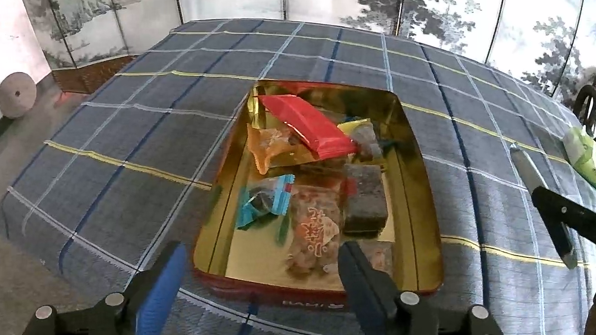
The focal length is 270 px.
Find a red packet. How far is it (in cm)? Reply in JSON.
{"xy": [322, 137], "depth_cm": 23.5}
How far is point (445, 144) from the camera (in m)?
0.286
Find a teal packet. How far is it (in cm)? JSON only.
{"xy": [264, 197], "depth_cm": 21.7}
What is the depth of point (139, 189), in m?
0.268
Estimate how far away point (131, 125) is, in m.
0.347
